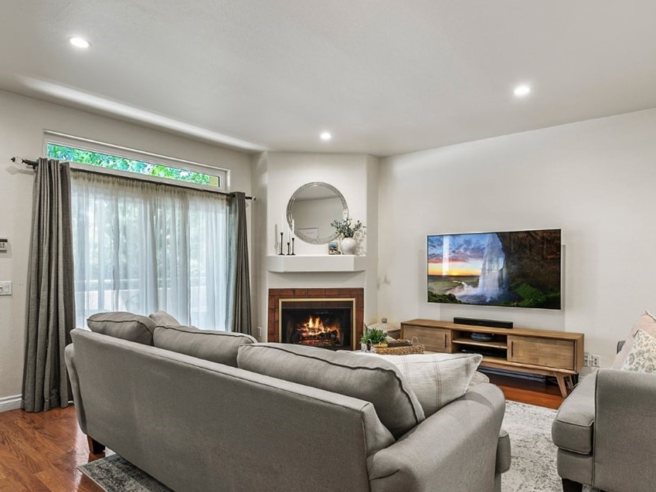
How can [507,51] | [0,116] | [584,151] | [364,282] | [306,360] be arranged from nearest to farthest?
1. [306,360]
2. [507,51]
3. [0,116]
4. [584,151]
5. [364,282]

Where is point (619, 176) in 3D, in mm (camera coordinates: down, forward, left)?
(-651, 3999, -2732)

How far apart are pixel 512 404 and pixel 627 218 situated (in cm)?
205

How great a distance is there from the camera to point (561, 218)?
4304 millimetres

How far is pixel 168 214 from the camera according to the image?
176 inches

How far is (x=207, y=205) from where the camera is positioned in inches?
194

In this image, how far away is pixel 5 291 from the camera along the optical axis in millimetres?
3356

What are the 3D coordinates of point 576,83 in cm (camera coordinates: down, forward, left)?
(-124, 326, -190)

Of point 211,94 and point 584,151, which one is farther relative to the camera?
point 584,151

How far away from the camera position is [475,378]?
7.42 ft

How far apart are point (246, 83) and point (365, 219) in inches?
99.0

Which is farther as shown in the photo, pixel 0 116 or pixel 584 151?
pixel 584 151

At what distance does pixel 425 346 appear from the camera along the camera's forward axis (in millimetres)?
4675

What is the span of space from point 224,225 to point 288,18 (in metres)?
3.11

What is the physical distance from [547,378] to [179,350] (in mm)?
3847

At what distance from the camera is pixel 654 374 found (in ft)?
6.32

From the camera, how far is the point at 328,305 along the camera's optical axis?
17.3 feet

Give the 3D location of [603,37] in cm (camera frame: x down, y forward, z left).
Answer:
(-127, 260, -168)

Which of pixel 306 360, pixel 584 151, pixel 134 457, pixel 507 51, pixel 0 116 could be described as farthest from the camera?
pixel 584 151

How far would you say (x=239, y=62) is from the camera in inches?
115

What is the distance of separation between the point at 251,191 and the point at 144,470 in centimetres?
388

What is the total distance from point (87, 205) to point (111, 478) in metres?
2.48

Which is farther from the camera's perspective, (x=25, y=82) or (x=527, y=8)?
(x=25, y=82)
